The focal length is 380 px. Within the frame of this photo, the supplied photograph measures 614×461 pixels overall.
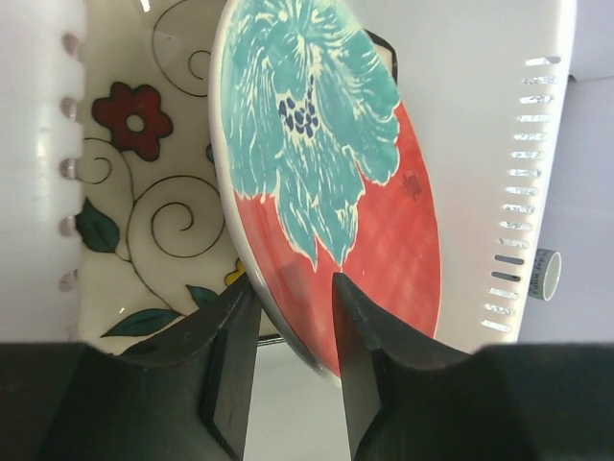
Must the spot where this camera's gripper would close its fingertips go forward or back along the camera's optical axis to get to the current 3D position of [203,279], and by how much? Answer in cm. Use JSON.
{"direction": "forward", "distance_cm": 7.5}

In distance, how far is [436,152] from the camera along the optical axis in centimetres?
28.1

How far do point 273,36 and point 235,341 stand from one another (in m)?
0.138

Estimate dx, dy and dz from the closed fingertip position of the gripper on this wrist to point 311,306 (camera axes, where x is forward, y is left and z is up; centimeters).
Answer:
(0.2, -0.6, -1.1)

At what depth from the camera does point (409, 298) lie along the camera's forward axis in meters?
0.221

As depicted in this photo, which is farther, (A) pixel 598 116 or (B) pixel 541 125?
(A) pixel 598 116

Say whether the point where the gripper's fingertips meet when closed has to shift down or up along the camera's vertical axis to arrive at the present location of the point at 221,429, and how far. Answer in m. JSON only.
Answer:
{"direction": "down", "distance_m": 0.020}

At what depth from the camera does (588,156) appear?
0.676 m

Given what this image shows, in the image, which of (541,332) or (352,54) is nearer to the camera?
(352,54)

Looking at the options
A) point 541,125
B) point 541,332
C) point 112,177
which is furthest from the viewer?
point 541,332

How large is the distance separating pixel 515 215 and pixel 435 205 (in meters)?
0.055

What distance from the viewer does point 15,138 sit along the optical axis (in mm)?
66

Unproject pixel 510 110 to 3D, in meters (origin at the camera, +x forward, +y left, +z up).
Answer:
(0.247, -0.140, 0.081)

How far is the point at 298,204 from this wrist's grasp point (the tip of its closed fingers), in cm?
3.7

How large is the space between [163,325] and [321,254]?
104 millimetres

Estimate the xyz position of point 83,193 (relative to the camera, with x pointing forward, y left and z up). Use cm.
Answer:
(18.4, 10.6, 2.0)

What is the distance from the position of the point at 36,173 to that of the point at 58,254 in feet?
0.053

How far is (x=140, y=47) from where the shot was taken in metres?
0.189

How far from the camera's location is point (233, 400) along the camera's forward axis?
3.35 inches

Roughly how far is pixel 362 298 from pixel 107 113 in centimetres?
15.7

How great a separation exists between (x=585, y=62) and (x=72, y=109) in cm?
79.3

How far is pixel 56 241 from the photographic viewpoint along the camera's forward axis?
73 millimetres

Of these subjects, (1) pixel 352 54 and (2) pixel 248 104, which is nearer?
(2) pixel 248 104

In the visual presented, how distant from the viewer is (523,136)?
0.245m

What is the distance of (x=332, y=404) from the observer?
25.7 centimetres

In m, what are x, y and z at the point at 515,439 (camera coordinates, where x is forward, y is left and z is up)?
(0.030, -0.017, -0.016)

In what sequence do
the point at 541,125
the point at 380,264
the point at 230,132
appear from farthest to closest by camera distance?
the point at 541,125
the point at 380,264
the point at 230,132
